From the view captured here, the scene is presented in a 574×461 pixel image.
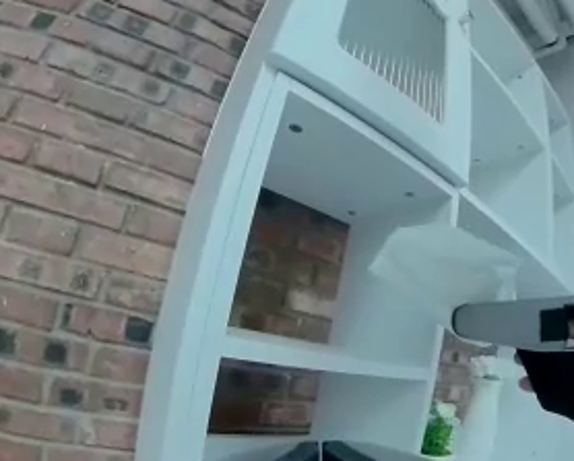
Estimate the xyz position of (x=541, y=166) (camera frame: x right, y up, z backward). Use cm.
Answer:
(61.2, 18.3, -62.8)

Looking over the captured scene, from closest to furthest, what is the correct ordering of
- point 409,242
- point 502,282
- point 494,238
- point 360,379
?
point 502,282 < point 409,242 < point 360,379 < point 494,238

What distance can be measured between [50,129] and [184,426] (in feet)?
1.636

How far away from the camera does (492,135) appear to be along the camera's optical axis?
665 mm

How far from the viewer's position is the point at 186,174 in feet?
1.770

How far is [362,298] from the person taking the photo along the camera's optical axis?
47.5 centimetres

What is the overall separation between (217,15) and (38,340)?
68.4cm

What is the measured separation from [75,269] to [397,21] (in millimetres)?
576

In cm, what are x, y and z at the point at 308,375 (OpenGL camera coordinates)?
(4.1, -29.1, -58.2)

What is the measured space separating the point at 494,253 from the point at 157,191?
48.8 cm

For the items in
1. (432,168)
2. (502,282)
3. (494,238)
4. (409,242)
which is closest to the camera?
(502,282)

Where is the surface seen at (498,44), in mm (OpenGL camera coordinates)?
(554, 537, -707)

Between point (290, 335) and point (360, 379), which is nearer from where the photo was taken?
point (360, 379)

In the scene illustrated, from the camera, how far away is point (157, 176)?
516 millimetres

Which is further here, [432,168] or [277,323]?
[277,323]

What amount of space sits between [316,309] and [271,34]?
0.480 meters

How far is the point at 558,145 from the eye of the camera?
827 mm

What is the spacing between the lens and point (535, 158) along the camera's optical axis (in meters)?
0.648

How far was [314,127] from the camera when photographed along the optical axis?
33.2 cm

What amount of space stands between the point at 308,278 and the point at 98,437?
0.474 meters

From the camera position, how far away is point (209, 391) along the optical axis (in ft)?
0.680

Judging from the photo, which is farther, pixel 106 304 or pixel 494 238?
pixel 494 238

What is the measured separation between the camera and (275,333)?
0.564m
